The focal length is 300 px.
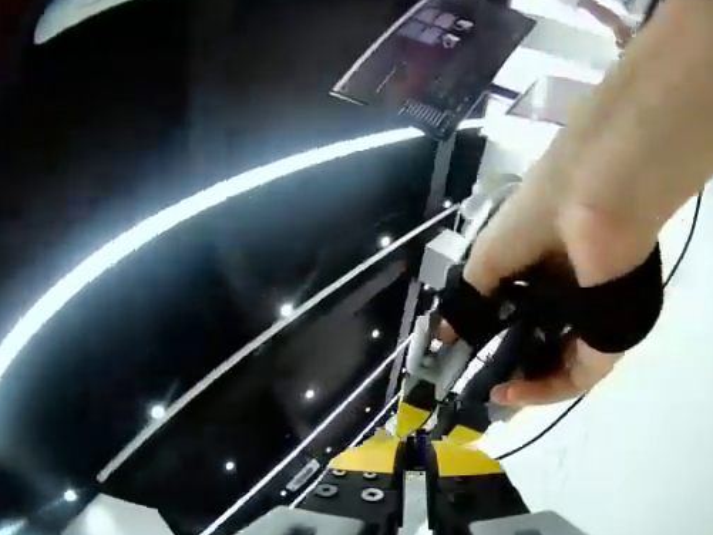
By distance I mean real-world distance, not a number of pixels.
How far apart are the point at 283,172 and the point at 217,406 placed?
261.8 centimetres

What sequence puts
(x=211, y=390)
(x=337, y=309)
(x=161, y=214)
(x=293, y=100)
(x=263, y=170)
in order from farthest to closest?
(x=337, y=309), (x=211, y=390), (x=293, y=100), (x=263, y=170), (x=161, y=214)

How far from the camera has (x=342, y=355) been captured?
14.499ft

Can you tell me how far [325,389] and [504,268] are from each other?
480.4 cm

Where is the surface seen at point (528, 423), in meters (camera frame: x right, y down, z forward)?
(0.345, 0.319, 0.480)

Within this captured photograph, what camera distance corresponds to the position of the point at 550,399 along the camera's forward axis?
0.374 feet

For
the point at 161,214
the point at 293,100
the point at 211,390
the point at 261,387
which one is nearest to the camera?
the point at 161,214

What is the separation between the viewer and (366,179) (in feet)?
10.591

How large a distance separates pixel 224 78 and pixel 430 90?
5.469ft

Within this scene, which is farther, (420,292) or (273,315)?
(420,292)

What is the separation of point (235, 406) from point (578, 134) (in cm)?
382.8

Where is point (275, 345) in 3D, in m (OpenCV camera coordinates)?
(-0.950, 0.858, 3.275)

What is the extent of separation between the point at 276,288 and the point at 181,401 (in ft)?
4.902

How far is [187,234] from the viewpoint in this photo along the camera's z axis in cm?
202.7

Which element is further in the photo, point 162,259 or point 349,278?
point 349,278

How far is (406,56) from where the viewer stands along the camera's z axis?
0.681 meters

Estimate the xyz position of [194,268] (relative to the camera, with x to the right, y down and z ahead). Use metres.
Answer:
(-1.334, -0.025, 2.196)

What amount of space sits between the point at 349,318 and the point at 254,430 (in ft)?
6.996

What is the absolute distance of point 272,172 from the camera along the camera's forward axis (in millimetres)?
1848

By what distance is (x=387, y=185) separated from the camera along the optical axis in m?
3.535

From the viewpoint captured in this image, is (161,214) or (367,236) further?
(367,236)

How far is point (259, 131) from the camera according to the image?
2038 millimetres

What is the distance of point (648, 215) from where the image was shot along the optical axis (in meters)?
0.063
